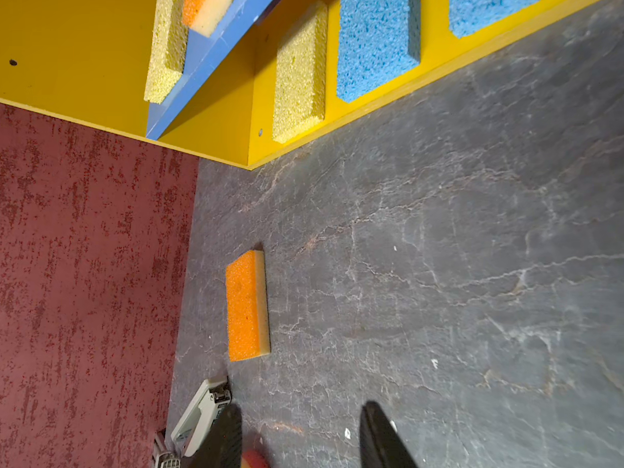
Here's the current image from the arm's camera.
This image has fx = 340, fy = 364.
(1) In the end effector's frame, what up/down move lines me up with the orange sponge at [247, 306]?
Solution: down by 6.7 inches
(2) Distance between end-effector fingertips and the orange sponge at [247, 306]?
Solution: approximately 12.6 inches
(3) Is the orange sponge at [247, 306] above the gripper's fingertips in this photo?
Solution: yes
